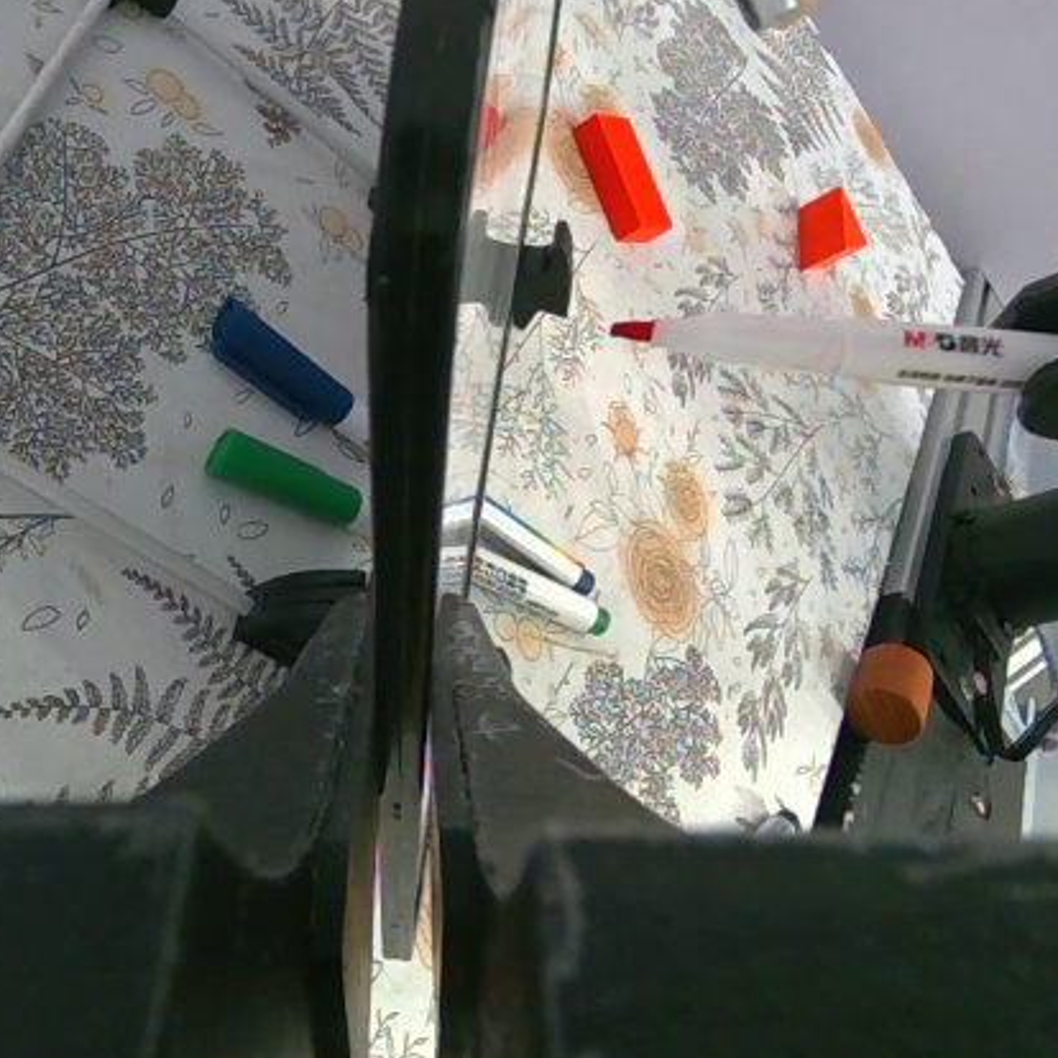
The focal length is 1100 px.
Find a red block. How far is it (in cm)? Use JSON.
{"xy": [612, 149], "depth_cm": 43.2}
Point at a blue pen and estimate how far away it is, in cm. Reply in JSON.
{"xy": [256, 353], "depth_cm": 27.6}
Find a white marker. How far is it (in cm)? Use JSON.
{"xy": [504, 578], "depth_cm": 31.0}
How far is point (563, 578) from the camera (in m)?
0.328
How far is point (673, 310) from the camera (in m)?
0.451
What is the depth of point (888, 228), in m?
0.673
